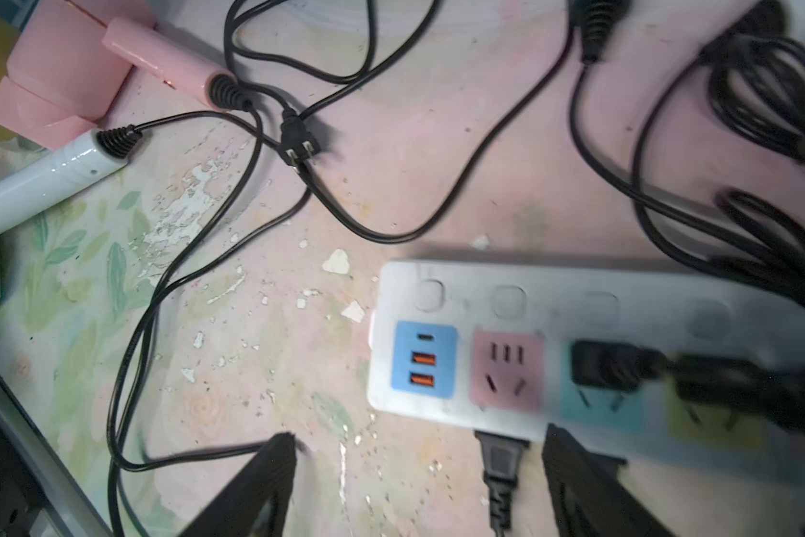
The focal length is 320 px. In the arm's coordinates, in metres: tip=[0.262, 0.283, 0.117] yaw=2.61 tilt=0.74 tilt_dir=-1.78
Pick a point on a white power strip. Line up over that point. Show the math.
White power strip: pixel (444, 305)
Where the gripper would land: (449, 399)
Offset right in the image ≈ -0.001 m
Offset up in the image ≈ 0.043 m
Image right, in the arm's axes = (cos(yaw), sin(yaw)) = (cos(2.61), sin(2.61)) = (-0.862, 0.507)
Image up, in the arm's axes = (-sin(yaw), cos(yaw)) = (-0.507, -0.862)
Move = offset right · image right + offset up · image up = -0.001 · (-0.862, 0.507) + 0.043 · (-0.507, -0.862) = (-0.021, -0.038) m
Target = tip + move = (0.262, 0.283) + (-0.021, -0.038) = (0.241, 0.245) m
Distance to move = √((-0.021)² + (-0.038)²) = 0.043 m
Lined up before moving (within 0.02 m)? 0.043 ≥ 0.02, so no
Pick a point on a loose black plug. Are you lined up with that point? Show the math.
Loose black plug: pixel (297, 142)
Where the gripper would land: (449, 399)
Offset right in the image ≈ -0.104 m
Offset up in the image ≈ 0.152 m
Image right, in the arm's axes = (cos(yaw), sin(yaw)) = (cos(2.61), sin(2.61)) = (-0.862, 0.507)
Image up, in the arm's axes = (-sin(yaw), cos(yaw)) = (-0.507, -0.862)
Move = offset right · image right + offset up · image up = -0.104 · (-0.862, 0.507) + 0.152 · (-0.507, -0.862) = (0.013, -0.184) m
Target = tip + move = (0.262, 0.283) + (0.013, -0.184) = (0.275, 0.099) m
Distance to move = √(0.013² + (-0.184)²) = 0.184 m
Lined up (within 0.02 m)? 0.184 ≥ 0.02, so no
